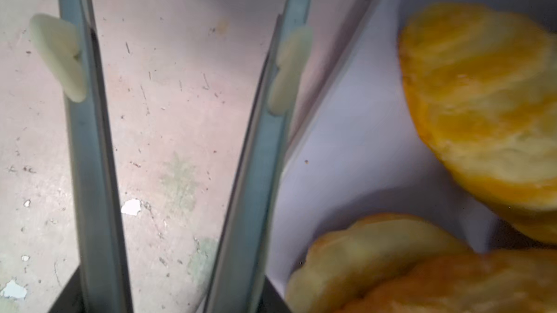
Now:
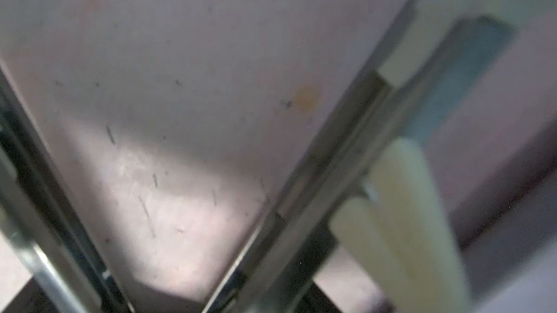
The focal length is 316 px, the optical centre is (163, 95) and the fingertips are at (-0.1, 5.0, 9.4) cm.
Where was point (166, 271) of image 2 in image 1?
[154, 139]
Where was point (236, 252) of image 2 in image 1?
[194, 123]
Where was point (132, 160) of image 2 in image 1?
[138, 63]
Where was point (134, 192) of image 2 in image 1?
[138, 83]
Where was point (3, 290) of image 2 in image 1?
[56, 158]
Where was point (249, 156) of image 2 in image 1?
[197, 59]
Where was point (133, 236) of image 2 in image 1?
[137, 113]
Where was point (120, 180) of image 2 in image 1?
[131, 76]
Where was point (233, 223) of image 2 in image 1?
[191, 102]
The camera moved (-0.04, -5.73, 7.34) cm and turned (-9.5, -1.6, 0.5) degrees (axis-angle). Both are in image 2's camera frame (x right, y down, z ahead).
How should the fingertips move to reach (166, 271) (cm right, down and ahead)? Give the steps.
In image 1: (154, 139)
Lens distortion: small
Corrected for the turn = (154, 139) rotated by (9.5, 1.6, -0.5) degrees = (163, 86)
Parallax in y = 86 - 271 = -185 px
Pixels from centre = 86 - 95 = -9 px
Depth = (focal length * move down - pixels from centre * move ahead) / parallax = (316 * (-5.73) - (-9) * 7.34) / (-185) = (-1810.68 - (-66.06)) / (-185) = -1744.62 / (-185) = 9.4 cm
Right of the camera ~ 0.1 cm
Down from the camera ~ 4.9 cm
From the fingertips = (right, down, depth) - fingertips = (0.1, 4.9, 9.4) - (-0.1, 5.0, 9.4) = (0.2, -0.1, 0.0) cm
Between the fingers? yes
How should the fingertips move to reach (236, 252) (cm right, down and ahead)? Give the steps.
In image 1: (194, 123)
Lens distortion: small
Corrected for the turn = (194, 123) rotated by (9.5, 1.6, -0.5) degrees = (203, 70)
Parallax in y = 70 - 252 = -182 px
Pixels from centre = 70 - 95 = -25 px
Depth = (focal length * move down - pixels from centre * move ahead) / parallax = (316 * (-5.73) - (-25) * 7.34) / (-182) = (-1810.68 - (-183.5)) / (-182) = -1627.18 / (-182) = 8.9 cm
Right of the camera ~ 2.1 cm
Down from the camera ~ 4.2 cm
From the fingertips = (right, down, depth) - fingertips = (2.1, 4.2, 8.9) - (-0.1, 5.0, 9.4) = (2.2, -0.8, -0.5) cm
Between the fingers? maybe
